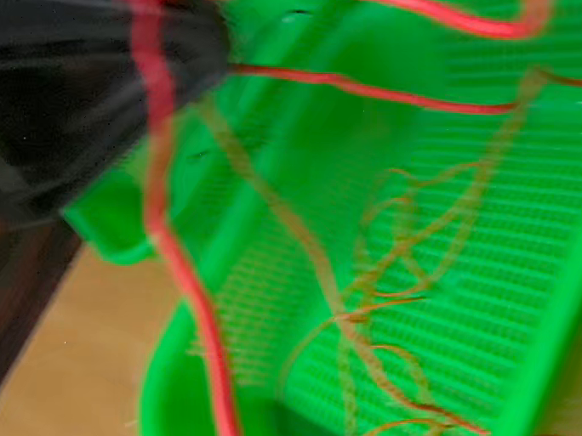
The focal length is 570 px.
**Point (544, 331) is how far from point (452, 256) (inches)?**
6.5 in

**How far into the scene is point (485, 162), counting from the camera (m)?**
0.425 m

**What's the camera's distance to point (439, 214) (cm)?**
42.7 cm

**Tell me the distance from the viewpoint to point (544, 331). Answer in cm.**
23.4 cm

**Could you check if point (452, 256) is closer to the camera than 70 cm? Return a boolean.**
true

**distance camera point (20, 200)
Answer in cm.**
18.3 cm

